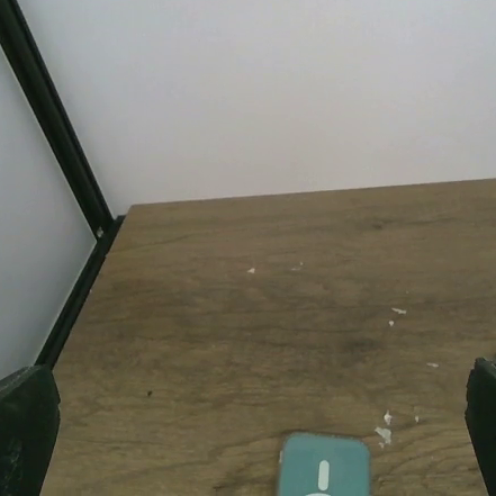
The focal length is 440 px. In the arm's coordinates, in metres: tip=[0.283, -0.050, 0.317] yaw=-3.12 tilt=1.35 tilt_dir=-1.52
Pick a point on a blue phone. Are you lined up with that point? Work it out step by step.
Blue phone: pixel (317, 465)
Where the gripper would land if lowered vertically: below the image
Offset right in the image ≈ 0.007 m
Offset up in the image ≈ 0.112 m
Image right, in the arm's axes = (cos(yaw), sin(yaw)) = (cos(-3.12), sin(-3.12)) = (-1.000, -0.022)
Image up, in the arm's axes = (-sin(yaw), cos(yaw)) = (0.022, -1.000)
Move = offset right × image right + offset up × image up = 0.007 × (-1.000, -0.022) + 0.112 × (0.022, -1.000) = (-0.005, -0.112) m
New position = tip + move = (0.283, -0.050) + (-0.005, -0.112) = (0.278, -0.162) m
Distance to move = √((-0.005)² + (-0.112)²) = 0.112 m
Lined up (within 0.02 m)? 0.112 ≥ 0.02, so no
